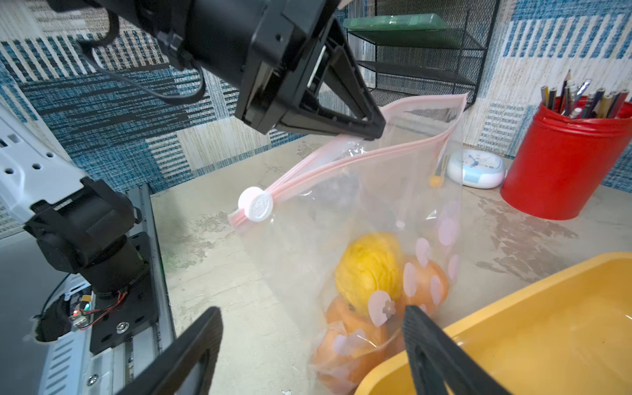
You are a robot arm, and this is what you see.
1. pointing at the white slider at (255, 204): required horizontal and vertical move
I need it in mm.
Left 34 millimetres; up 26 millimetres
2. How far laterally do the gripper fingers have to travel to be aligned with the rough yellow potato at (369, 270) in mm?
Right 49 millimetres
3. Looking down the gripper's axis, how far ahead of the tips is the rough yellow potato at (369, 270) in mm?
87 millimetres
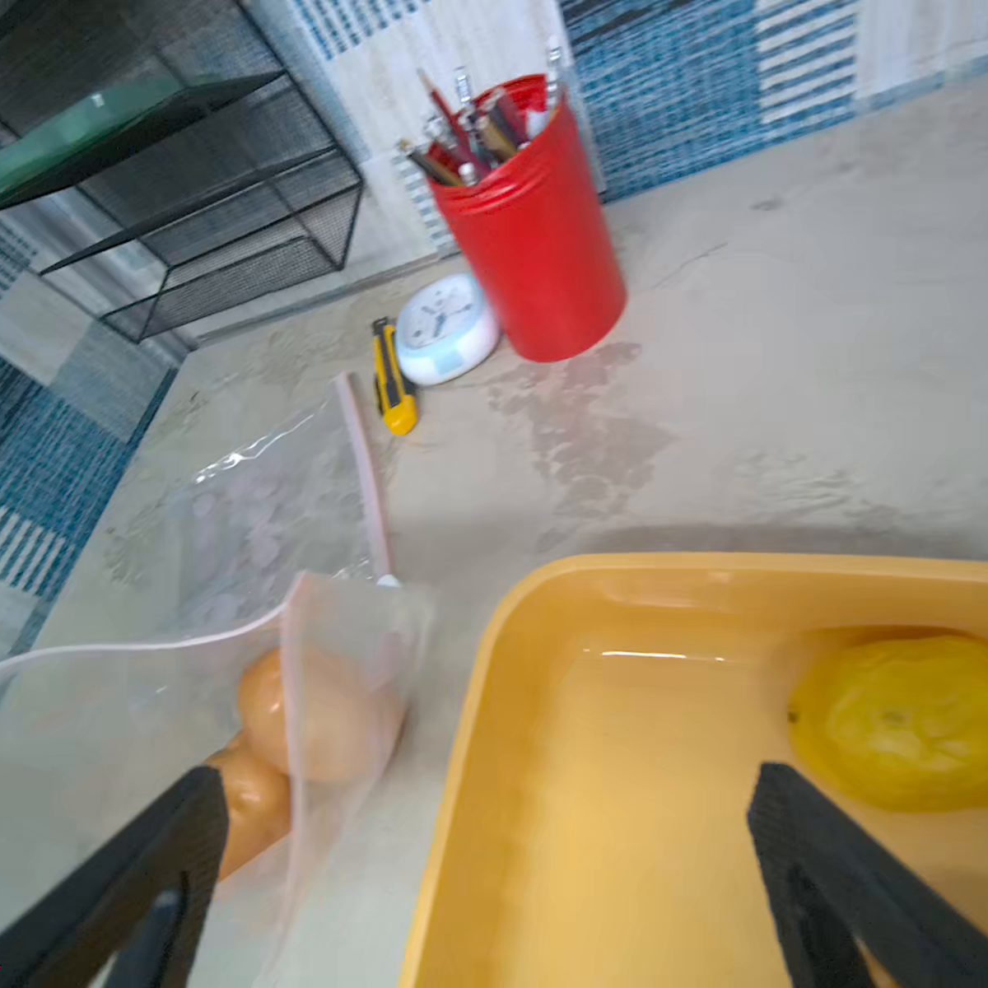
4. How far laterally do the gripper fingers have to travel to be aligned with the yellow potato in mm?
Right 160 millimetres
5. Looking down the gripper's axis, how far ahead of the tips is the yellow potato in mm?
84 millimetres
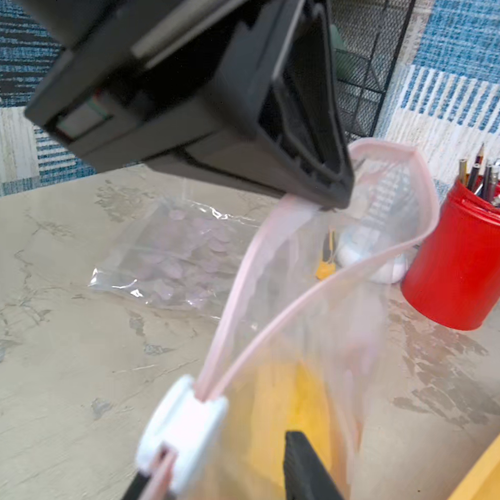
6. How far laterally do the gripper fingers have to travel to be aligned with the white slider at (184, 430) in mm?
Left 12 millimetres
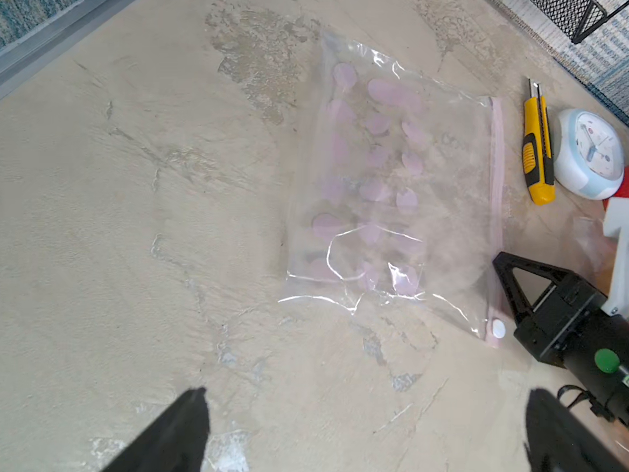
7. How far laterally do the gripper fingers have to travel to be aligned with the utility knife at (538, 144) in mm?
Right 205 millimetres
